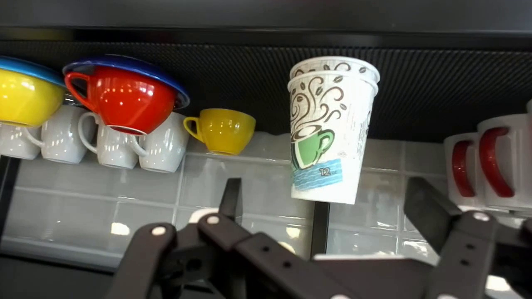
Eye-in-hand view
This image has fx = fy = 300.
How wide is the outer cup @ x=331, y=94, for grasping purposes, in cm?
about 6.9 cm
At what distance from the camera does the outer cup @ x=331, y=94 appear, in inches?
about 10.5 in
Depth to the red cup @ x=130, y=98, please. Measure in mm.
about 322 mm
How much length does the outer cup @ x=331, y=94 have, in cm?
about 11.4 cm
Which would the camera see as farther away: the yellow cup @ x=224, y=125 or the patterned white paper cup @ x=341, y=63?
the yellow cup
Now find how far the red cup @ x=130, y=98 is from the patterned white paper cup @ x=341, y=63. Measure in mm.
about 218 mm
